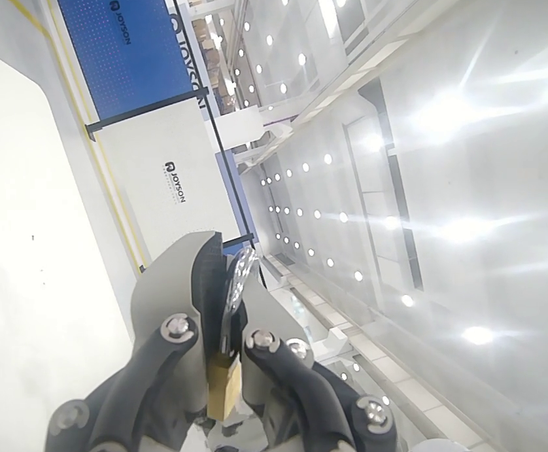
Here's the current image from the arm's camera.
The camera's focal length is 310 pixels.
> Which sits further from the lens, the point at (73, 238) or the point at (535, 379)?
point at (535, 379)
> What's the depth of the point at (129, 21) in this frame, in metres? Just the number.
2.93
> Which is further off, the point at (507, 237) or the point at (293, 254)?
point at (293, 254)
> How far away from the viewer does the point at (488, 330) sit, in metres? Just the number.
4.48
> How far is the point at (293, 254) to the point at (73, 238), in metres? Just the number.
7.94
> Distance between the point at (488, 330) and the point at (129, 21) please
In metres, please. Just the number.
5.71
